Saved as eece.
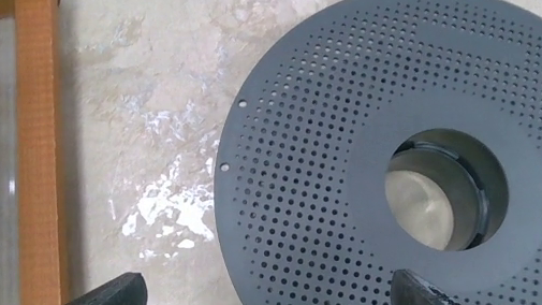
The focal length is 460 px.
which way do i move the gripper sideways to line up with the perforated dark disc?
right
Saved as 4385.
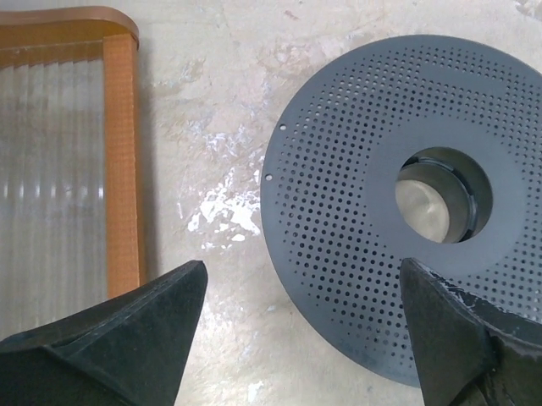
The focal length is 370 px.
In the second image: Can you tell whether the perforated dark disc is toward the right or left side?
right
